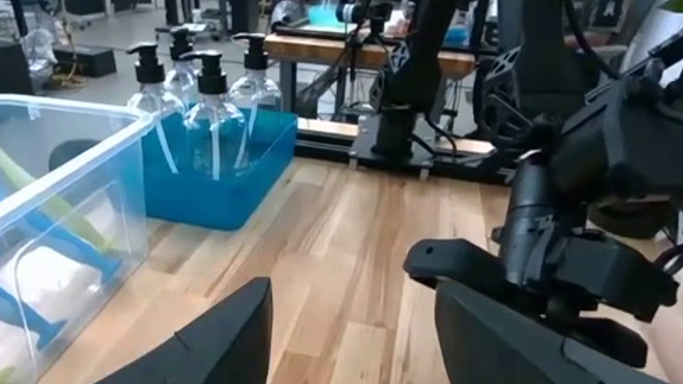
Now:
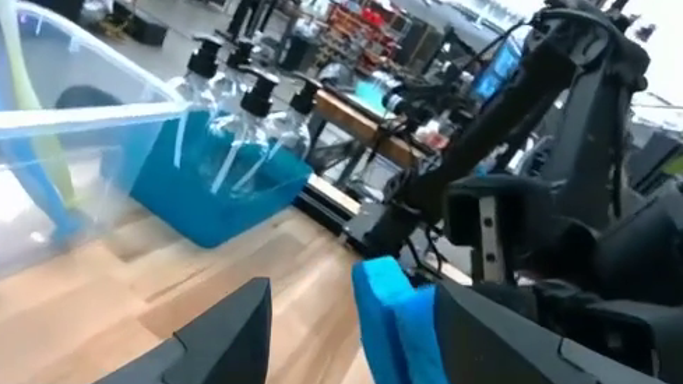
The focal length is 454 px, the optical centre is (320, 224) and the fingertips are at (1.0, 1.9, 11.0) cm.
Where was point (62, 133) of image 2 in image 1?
[61, 192]
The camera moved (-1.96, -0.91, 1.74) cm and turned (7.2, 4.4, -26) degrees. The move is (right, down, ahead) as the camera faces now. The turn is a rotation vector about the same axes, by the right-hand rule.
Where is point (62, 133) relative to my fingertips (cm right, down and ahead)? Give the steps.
Same point in image 1: (61, 192)
Lens distortion: small
With the camera's turn undone = (61, 192) rotated by (-7.2, -4.4, 26) degrees = (48, 126)
Parallax in x = 48 − 62 = -14 px
Pixels from centre = 48 − 320 = -272 px
Depth = (focal length × move right − pixels from centre × move ahead) ÷ parallax = (454 × (-1.96) − (-272) × 1.74) ÷ (-14) = (-889.84 − (-473.28)) ÷ (-14) = -416.56 ÷ (-14) = 29.8 cm
Right of the camera ≈ -17.1 cm
Down from the camera ≈ -6.1 cm
From the fingertips = (right, down, depth) − fingertips = (-17.1, -6.1, 29.8) − (1.0, 1.9, 11.0) = (-18.1, -8.0, 18.8) cm
Between the fingers? no
